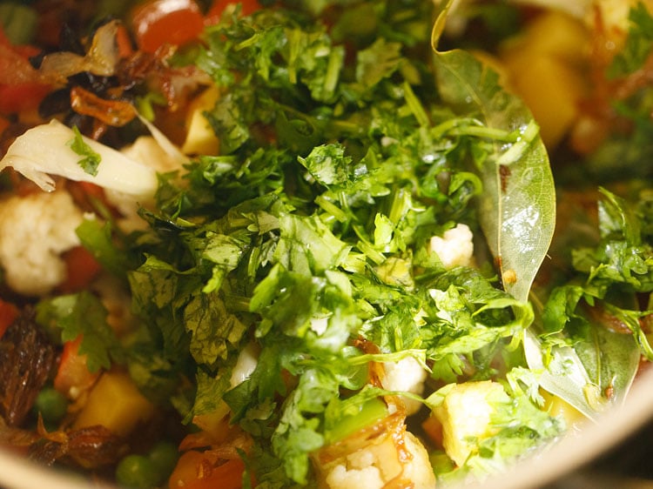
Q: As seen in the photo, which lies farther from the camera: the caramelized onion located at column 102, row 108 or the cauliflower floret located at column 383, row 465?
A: the caramelized onion
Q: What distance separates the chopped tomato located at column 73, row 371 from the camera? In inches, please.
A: 7.3 inches
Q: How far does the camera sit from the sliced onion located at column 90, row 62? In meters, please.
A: 0.194 meters
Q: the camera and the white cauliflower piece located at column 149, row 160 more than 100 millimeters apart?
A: yes
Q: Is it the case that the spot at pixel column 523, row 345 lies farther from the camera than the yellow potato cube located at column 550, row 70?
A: no
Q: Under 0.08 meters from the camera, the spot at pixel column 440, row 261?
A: no
